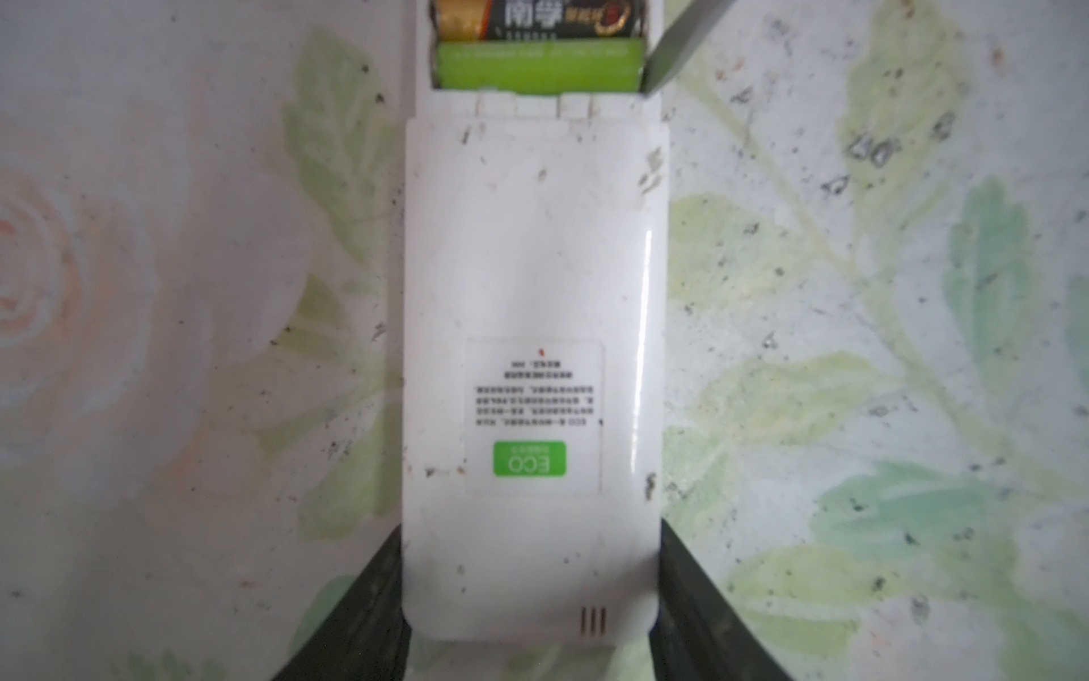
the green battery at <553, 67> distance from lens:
3.1 inches
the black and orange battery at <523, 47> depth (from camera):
3.1 inches
